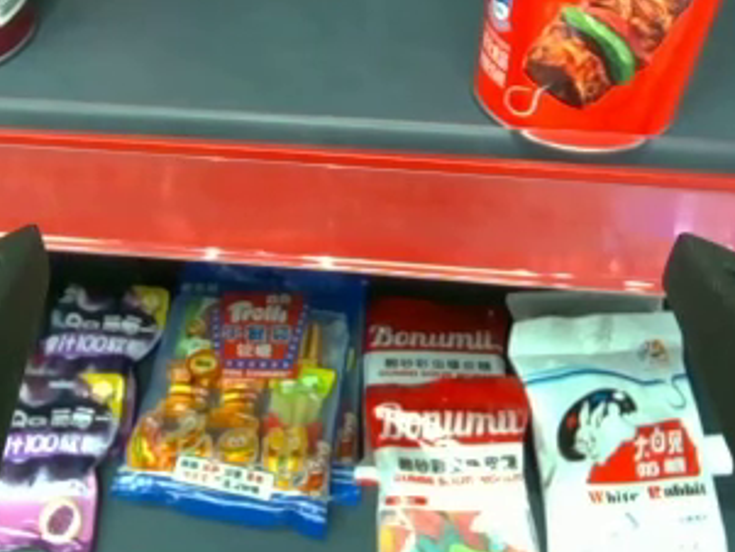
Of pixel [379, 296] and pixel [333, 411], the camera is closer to pixel [333, 411].
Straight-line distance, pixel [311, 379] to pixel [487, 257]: 39cm.
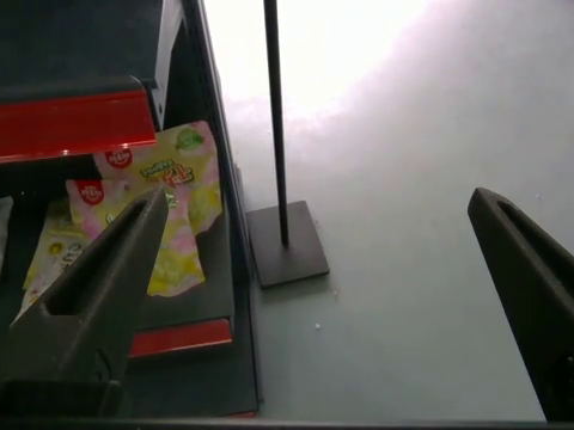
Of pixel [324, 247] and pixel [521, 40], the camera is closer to pixel [324, 247].
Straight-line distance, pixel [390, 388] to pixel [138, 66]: 95cm.
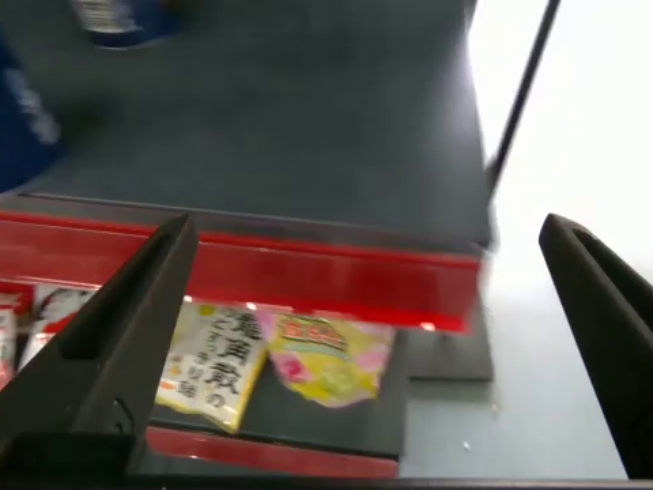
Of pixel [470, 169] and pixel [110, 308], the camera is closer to pixel [110, 308].
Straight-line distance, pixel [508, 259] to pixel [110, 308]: 122cm.
